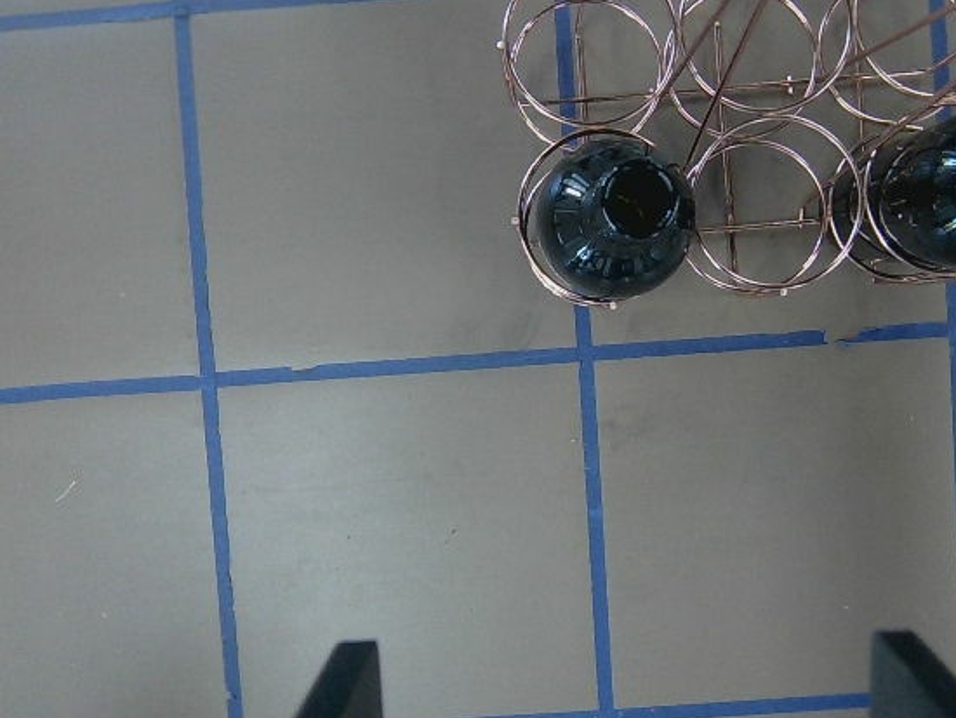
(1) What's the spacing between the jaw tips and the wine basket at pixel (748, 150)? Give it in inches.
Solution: About 16.4 inches.
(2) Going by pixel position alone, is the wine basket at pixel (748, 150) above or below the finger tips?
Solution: Above.
